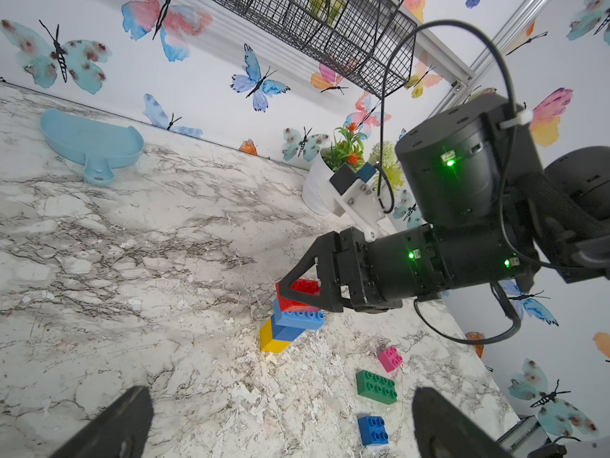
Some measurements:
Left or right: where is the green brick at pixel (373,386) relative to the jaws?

right

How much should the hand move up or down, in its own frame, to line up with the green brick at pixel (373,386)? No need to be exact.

29 cm down

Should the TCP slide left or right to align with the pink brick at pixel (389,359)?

right

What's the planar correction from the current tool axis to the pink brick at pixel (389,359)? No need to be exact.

19 cm right; 29 cm down

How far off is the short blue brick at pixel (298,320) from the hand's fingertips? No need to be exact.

22 cm

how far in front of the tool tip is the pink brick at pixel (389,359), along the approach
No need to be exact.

28 cm

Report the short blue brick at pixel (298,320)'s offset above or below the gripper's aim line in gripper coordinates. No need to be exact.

12 cm down

